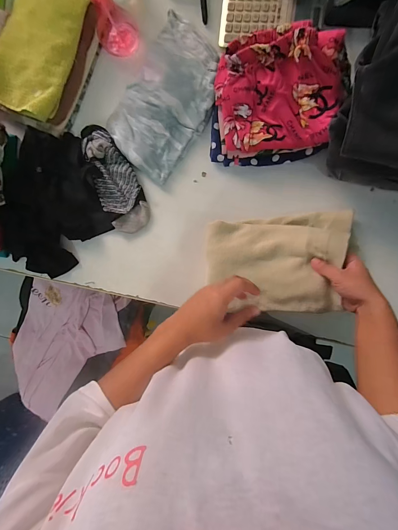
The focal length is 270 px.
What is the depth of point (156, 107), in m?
0.49
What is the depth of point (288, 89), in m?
0.40
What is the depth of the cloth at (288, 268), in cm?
46.0
